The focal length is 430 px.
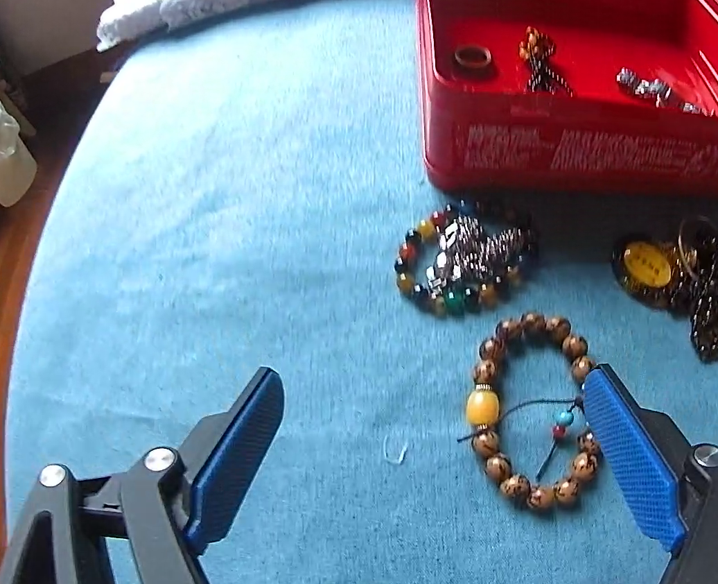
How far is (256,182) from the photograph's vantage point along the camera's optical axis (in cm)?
22.9

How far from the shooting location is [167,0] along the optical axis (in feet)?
0.959

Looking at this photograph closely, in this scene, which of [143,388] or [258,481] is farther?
[143,388]

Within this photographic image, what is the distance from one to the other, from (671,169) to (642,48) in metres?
0.175

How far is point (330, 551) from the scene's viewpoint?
0.151m

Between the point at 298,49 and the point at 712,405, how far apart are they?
34.7cm

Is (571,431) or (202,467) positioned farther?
(571,431)

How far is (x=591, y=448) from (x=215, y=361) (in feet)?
0.554

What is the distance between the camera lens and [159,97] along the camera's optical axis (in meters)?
0.278

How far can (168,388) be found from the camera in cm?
18.7

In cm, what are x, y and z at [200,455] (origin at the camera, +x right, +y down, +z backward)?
(-3.4, 3.4, -8.0)

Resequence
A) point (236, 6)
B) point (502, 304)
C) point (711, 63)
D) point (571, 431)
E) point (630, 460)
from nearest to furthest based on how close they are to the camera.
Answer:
point (630, 460)
point (571, 431)
point (502, 304)
point (711, 63)
point (236, 6)

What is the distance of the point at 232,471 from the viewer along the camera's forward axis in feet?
0.274

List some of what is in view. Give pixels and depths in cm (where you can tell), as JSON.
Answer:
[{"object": "dark bead string", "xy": [543, 66]}, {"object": "many-coloured bead bracelet", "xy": [463, 260]}, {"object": "wooden bead bracelet", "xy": [482, 406]}, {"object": "red tin", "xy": [608, 159], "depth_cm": 17.5}, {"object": "ring", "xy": [475, 57]}, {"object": "yellow pendant", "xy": [678, 274], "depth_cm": 16.9}]

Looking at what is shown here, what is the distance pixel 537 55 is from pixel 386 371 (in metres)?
0.224

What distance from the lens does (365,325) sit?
0.189 m

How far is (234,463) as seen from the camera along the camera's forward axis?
0.280 ft

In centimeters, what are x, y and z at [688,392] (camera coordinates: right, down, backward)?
(15.1, 5.3, -15.2)
